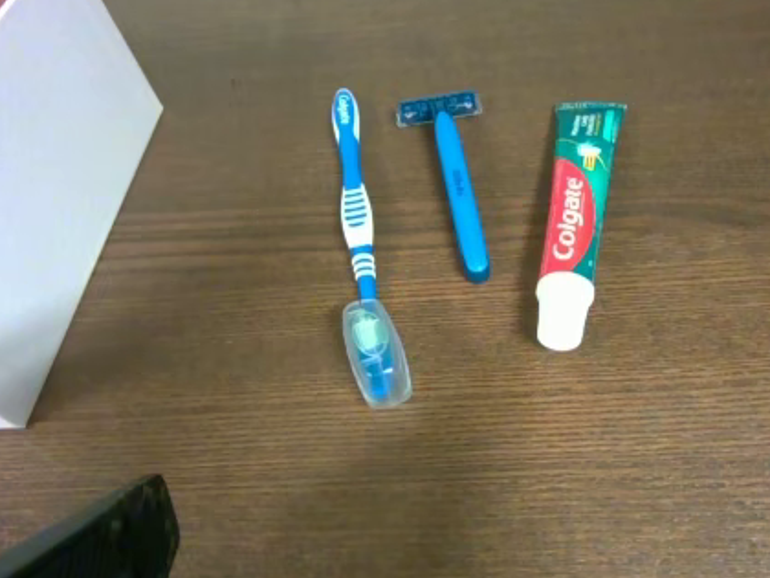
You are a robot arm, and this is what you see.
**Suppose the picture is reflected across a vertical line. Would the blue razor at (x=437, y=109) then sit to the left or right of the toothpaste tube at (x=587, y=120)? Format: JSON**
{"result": "right"}

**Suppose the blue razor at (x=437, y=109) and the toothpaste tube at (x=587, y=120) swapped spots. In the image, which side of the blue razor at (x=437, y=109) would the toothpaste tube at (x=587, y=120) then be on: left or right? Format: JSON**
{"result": "left"}

